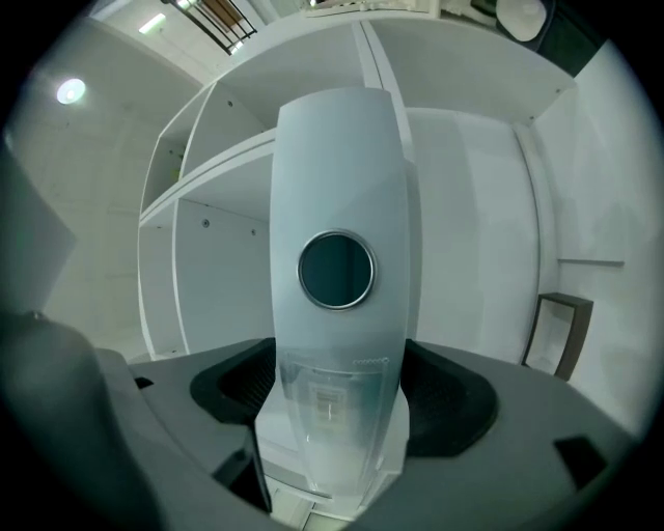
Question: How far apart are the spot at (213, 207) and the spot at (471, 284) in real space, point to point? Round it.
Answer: Between the spot at (213, 207) and the spot at (471, 284), the distance is 0.55 meters.

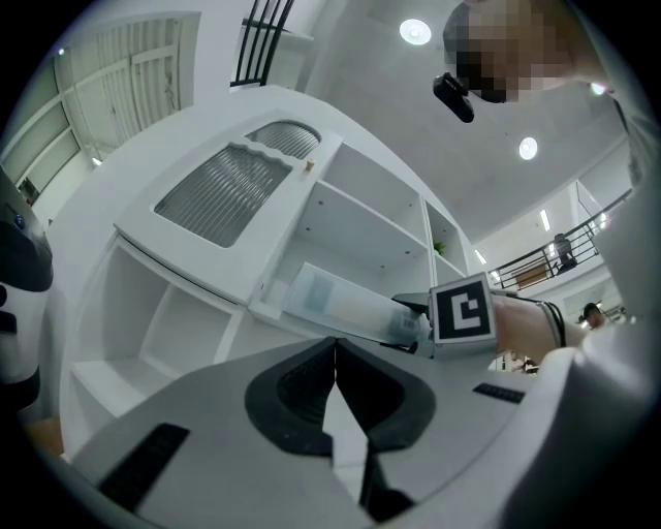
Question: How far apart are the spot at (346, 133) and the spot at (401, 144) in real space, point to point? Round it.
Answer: Between the spot at (346, 133) and the spot at (401, 144), the distance is 2.84 meters.

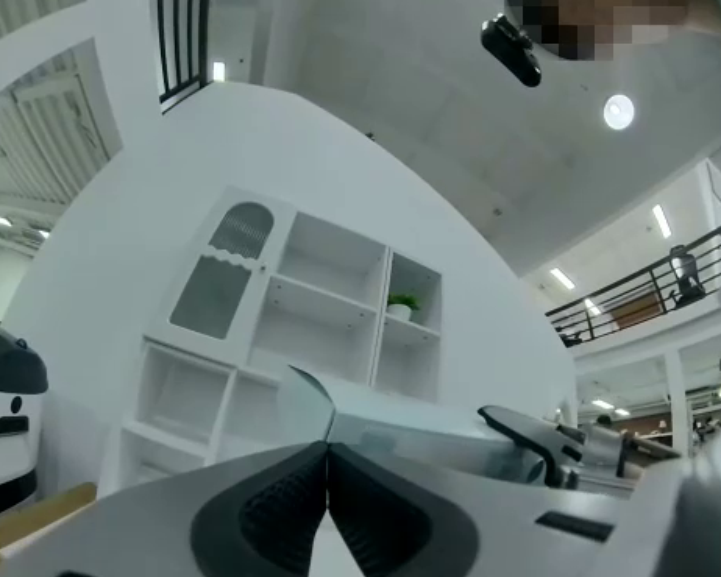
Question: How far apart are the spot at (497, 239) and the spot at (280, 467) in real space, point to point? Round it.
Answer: Between the spot at (497, 239) and the spot at (280, 467), the distance is 5.81 meters.

